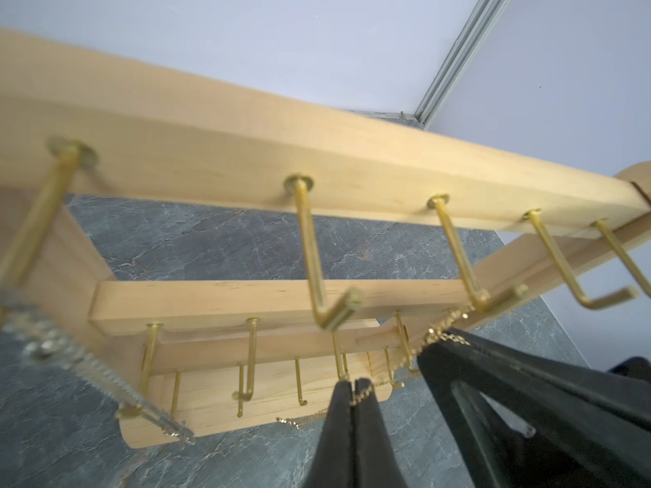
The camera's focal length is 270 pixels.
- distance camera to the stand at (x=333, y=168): 6.4 cm
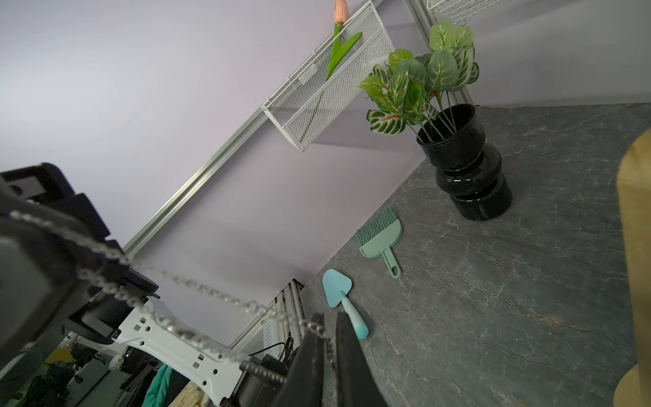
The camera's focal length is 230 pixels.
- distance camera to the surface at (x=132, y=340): 32.5 cm
